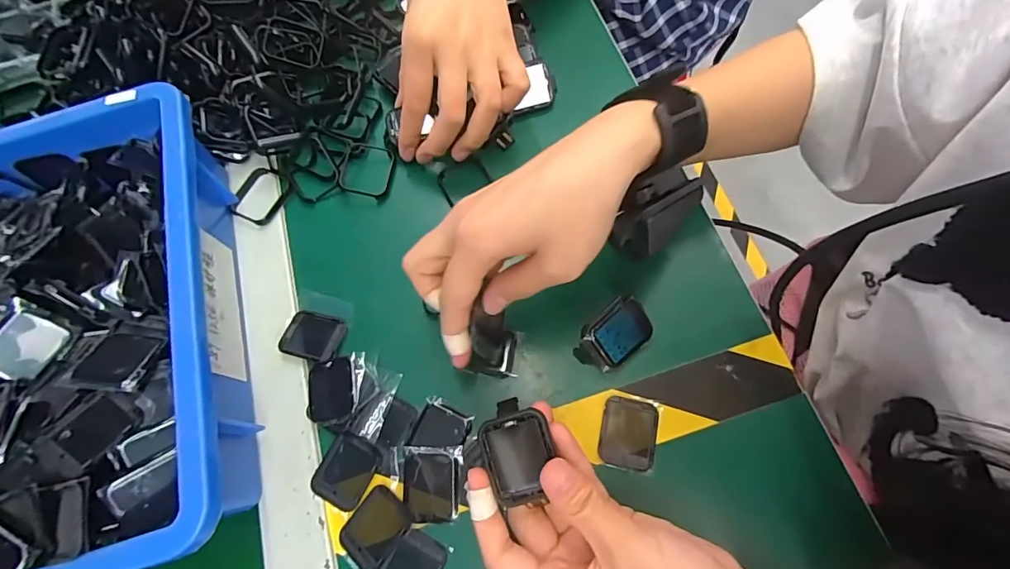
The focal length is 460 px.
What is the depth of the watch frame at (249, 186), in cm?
35.8
